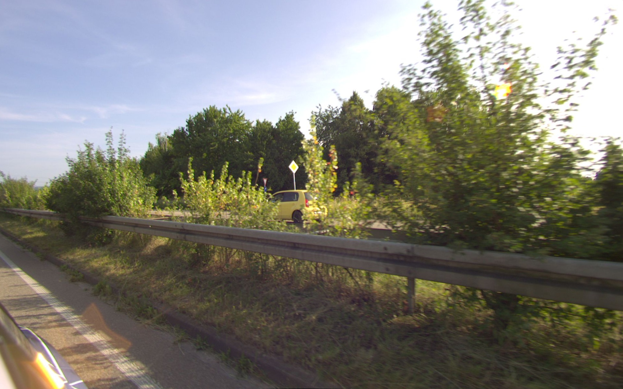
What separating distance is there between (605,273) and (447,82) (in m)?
1.58

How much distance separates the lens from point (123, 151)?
9.06 m

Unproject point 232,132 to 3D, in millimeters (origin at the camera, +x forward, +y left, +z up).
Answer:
(41321, 9507, 7534)

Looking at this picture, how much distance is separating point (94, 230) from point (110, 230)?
1.42 ft

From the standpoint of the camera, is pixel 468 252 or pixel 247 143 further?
pixel 247 143

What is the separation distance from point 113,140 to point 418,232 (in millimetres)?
8420

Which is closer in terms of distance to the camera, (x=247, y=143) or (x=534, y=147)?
(x=534, y=147)

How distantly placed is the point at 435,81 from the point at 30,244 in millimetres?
12377

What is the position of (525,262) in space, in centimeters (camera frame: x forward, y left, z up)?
(225, -152, -47)

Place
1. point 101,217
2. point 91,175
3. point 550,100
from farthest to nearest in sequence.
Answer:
point 91,175
point 101,217
point 550,100

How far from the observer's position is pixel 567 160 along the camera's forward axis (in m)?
1.95

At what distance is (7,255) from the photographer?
8.96m

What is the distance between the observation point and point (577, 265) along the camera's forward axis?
210 cm

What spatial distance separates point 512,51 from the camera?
203 centimetres

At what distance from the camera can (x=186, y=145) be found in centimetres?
4278

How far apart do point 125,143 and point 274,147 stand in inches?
1151

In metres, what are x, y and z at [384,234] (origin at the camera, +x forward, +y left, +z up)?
(3.81, -0.92, -0.47)

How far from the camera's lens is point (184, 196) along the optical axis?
17.9 ft

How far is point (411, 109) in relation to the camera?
3423 mm

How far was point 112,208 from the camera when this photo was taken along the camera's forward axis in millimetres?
7856

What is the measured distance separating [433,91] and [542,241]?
1.31 meters

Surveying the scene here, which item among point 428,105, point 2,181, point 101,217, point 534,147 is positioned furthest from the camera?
point 2,181

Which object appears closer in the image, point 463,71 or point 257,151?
point 463,71
